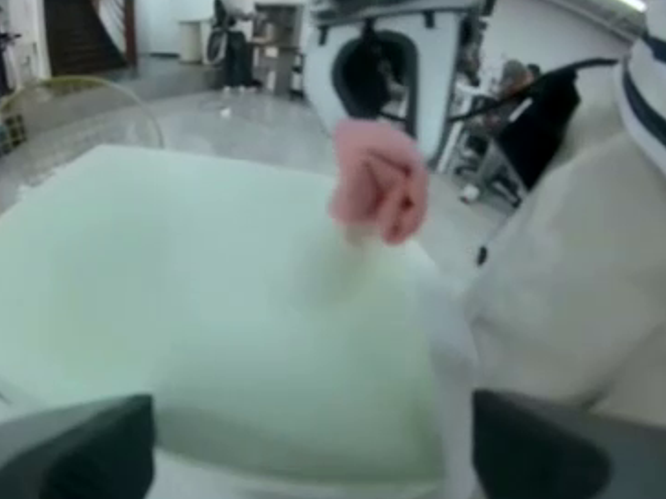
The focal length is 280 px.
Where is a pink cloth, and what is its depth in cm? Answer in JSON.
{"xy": [380, 195], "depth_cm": 13.0}
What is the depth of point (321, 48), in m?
0.149
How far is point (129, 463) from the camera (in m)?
0.054
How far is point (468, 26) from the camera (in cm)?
13.2
